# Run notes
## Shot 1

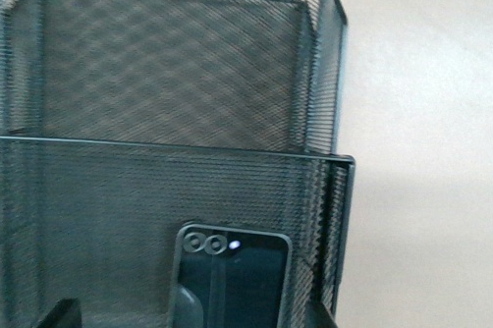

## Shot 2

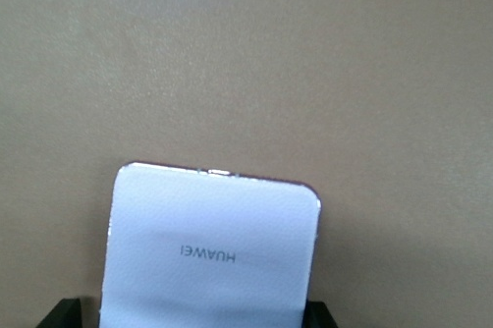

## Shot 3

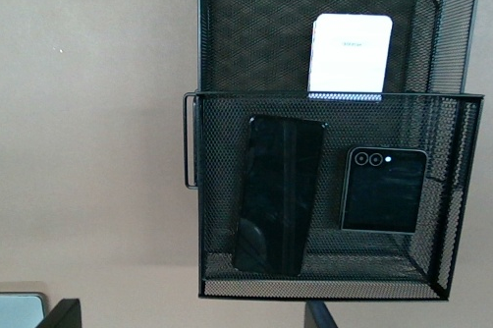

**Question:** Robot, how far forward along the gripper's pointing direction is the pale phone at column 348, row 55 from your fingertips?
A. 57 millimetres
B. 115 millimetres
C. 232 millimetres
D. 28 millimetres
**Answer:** C. 232 millimetres

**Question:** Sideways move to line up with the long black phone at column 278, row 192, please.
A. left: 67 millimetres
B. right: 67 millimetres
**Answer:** B. right: 67 millimetres

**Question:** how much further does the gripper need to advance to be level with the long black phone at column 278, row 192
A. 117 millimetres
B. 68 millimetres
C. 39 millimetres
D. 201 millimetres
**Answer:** D. 201 millimetres

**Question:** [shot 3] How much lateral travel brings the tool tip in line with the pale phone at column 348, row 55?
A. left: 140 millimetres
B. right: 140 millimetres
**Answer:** B. right: 140 millimetres

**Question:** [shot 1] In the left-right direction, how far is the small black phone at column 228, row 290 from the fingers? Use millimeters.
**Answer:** right: 16 millimetres

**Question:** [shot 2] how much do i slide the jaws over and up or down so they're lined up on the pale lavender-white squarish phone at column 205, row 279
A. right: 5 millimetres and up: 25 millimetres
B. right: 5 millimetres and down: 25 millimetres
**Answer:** A. right: 5 millimetres and up: 25 millimetres

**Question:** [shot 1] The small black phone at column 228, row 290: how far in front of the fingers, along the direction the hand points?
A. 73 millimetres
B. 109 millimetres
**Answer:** A. 73 millimetres

